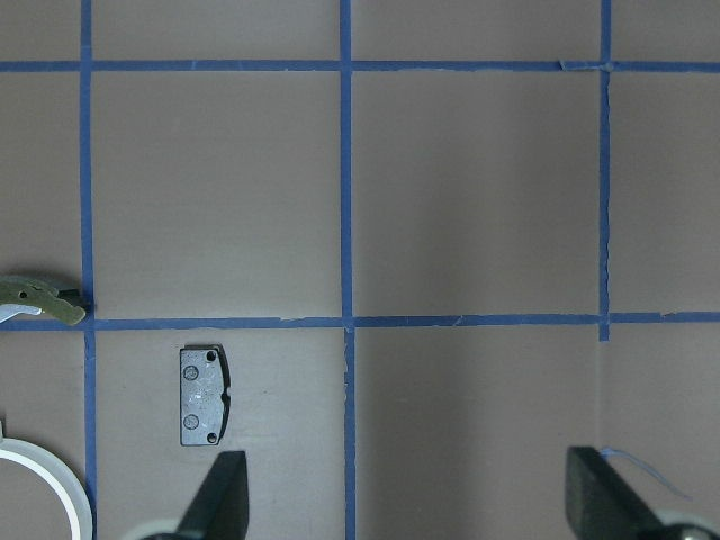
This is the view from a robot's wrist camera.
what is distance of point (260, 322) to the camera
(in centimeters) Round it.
The z-distance from the camera to point (260, 322) is 48 centimeters.
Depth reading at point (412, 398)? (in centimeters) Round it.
The estimated depth of point (412, 398) from the camera is 49 centimeters.
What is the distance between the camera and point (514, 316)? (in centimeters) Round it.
The distance from the camera to point (514, 316) is 49 centimeters.
